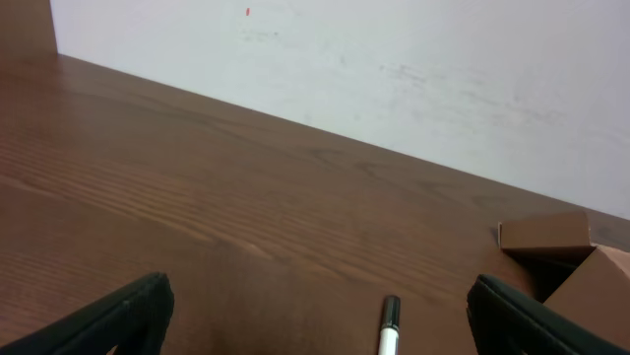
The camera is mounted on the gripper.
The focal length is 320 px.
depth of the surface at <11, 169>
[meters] approximately 0.340 meters
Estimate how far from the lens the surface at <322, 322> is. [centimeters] approximately 28.0 centimeters
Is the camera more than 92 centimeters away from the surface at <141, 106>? no
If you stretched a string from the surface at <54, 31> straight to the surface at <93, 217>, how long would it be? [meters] approximately 0.525 meters
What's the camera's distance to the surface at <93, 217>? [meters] approximately 0.315 meters
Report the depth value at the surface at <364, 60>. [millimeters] approximately 555 millimeters
